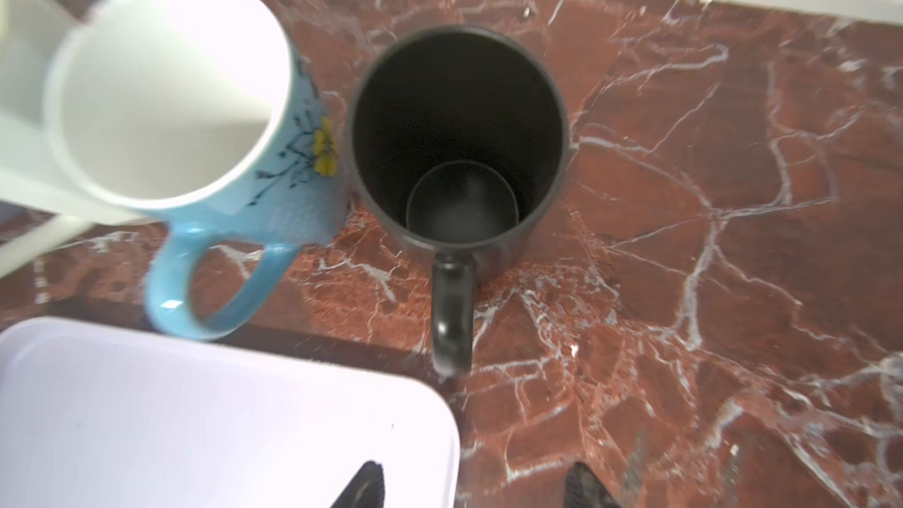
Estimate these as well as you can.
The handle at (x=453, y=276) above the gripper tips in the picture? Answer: Yes.
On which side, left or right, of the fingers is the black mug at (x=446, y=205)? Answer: Left.
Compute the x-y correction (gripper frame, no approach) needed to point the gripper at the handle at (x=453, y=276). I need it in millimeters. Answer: Left by 4 millimeters, up by 29 millimeters.
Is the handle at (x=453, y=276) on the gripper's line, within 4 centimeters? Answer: Yes.
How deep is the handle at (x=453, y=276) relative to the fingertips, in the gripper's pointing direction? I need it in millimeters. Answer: About 56 millimeters.
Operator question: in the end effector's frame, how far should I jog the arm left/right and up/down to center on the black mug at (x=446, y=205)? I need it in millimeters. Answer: Left by 12 millimeters, up by 28 millimeters.
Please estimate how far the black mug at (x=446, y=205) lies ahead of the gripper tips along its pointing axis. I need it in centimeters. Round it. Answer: About 15 centimeters.
